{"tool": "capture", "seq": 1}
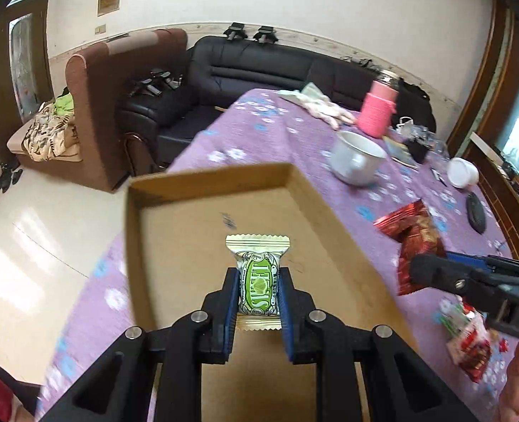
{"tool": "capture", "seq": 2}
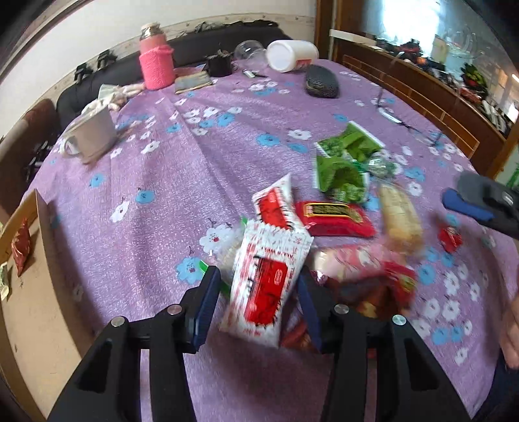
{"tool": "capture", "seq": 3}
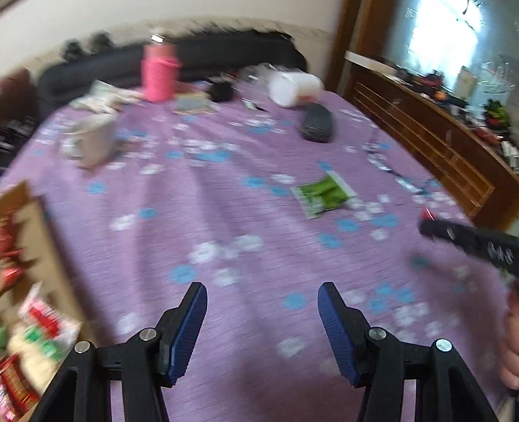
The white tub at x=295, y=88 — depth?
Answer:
About 48.0 centimeters.
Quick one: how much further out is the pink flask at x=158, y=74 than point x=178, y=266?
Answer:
About 23.1 centimeters.
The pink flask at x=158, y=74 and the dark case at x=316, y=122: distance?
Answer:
About 37.3 centimeters.
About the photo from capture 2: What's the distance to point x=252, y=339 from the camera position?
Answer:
About 10.5 centimeters.
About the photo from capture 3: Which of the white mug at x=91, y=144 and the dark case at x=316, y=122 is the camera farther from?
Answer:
The dark case.
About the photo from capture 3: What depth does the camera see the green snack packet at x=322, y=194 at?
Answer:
About 29.0 centimeters.
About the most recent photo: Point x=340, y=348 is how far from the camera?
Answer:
About 7.5 centimeters.
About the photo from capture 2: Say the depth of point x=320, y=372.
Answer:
About 9.3 centimeters.
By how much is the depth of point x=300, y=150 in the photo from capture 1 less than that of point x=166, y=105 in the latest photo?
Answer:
11.8 centimeters.
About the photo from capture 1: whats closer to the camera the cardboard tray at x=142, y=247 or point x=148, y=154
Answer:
The cardboard tray at x=142, y=247.
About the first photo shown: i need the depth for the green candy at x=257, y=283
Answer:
About 10.8 centimeters.
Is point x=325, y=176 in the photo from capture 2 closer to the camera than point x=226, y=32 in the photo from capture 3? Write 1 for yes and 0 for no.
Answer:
1
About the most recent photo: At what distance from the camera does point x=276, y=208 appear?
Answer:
About 29.0 centimeters.
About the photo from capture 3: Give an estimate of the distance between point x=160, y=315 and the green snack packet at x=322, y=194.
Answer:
About 22.8 centimeters.
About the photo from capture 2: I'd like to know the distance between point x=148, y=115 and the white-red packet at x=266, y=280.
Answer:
About 34.2 centimeters.
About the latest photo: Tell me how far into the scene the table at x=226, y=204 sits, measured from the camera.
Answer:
About 28.4 centimeters.
